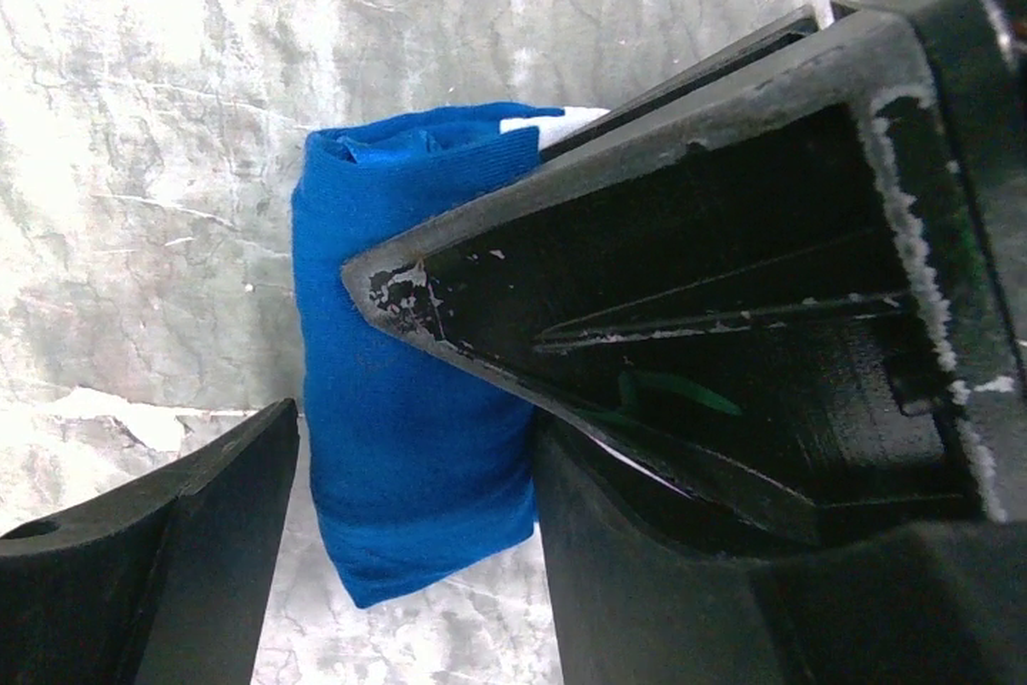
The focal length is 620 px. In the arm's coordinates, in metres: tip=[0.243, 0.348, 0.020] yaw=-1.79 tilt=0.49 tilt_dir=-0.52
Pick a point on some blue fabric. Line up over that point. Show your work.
Blue fabric: pixel (420, 477)
Going straight down, the gripper lands at: (409, 417)
Offset right in the picture ≈ 0.000 m
Offset up in the picture ≈ -0.001 m
Picture right, in the arm's axes = (cos(yaw), sin(yaw)) = (cos(-1.79), sin(-1.79)) = (-0.217, -0.976)
Picture up, in the arm's axes = (-sin(yaw), cos(yaw)) = (0.976, -0.217)
Move = offset right * picture right + offset up * picture up = 0.000 * (-0.217, -0.976) + (-0.001) * (0.976, -0.217) = (-0.001, 0.000) m
Goal = tip + move = (0.243, 0.348) + (-0.001, 0.000) = (0.242, 0.348) m
Length of the move = sqrt((-0.001)^2 + 0.000^2) = 0.001 m
Lined up before moving (within 0.02 m)? 0.001 < 0.02, so yes
